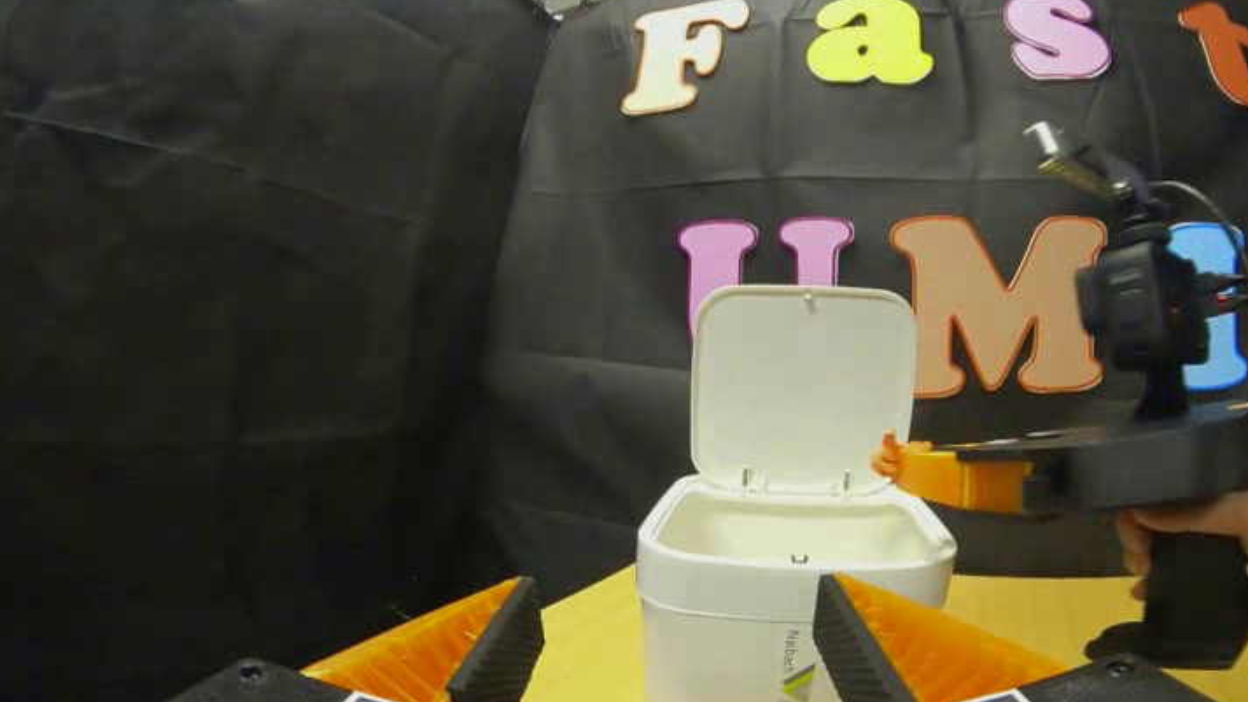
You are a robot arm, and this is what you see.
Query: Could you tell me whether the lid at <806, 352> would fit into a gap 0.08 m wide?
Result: No.
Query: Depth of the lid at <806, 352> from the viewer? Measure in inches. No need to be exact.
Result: It's roughly 17 in from the lens.
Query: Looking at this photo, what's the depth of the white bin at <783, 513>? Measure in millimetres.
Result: Depth: 431 mm.
